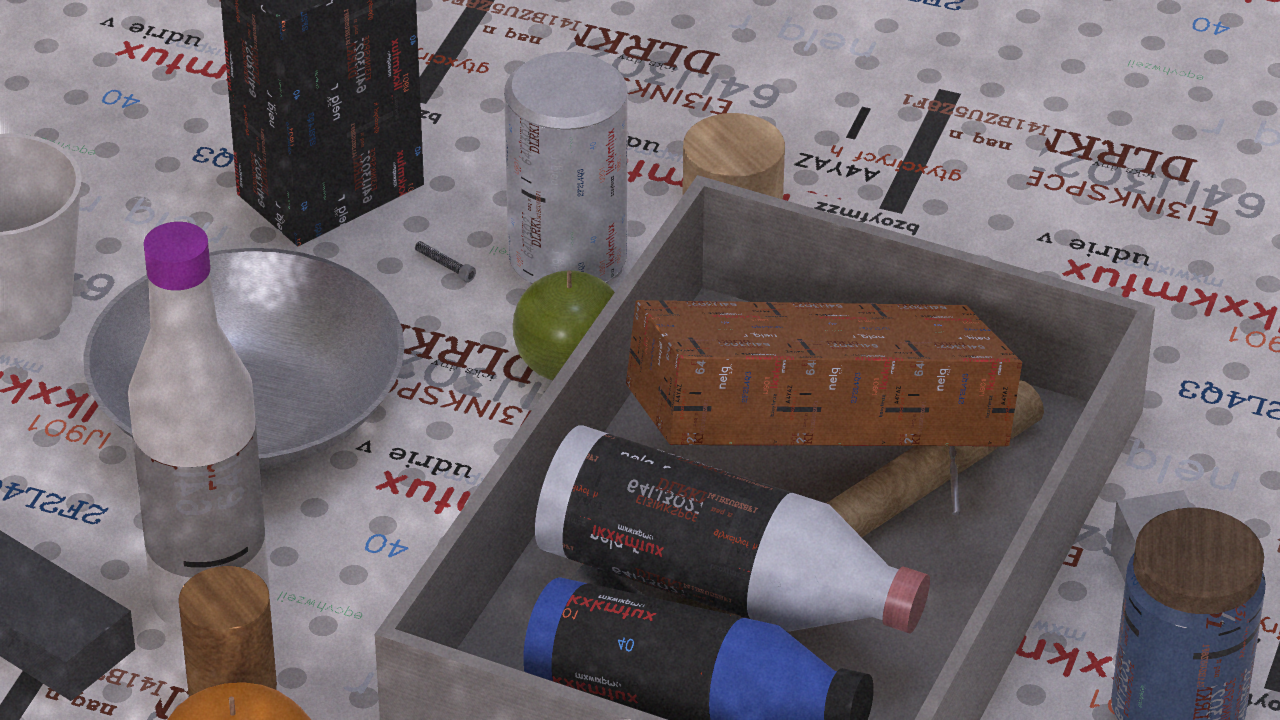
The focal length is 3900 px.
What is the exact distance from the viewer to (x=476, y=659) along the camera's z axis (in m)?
1.83

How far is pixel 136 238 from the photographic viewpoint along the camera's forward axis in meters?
2.18

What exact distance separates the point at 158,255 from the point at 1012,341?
49.8 cm

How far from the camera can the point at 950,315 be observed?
202.3 centimetres

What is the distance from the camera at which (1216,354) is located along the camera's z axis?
2110mm

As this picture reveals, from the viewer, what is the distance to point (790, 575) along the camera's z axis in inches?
73.81

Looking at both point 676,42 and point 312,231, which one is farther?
point 676,42

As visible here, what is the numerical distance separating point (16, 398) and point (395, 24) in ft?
0.95

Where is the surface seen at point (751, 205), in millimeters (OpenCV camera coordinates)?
(60, -83, 2092)

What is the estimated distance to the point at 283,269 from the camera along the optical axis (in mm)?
2107

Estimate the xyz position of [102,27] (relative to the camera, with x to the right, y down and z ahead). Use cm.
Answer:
(-32.1, -19.9, 232.6)

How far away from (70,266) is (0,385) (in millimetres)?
75

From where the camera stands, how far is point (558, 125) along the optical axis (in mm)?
2065

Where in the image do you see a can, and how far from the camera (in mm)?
[566, 166], 2082 mm

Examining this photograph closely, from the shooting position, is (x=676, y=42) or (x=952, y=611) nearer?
(x=952, y=611)

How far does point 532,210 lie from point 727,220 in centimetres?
10.6

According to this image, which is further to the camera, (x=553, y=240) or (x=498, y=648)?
(x=553, y=240)

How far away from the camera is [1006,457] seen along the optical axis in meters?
2.04
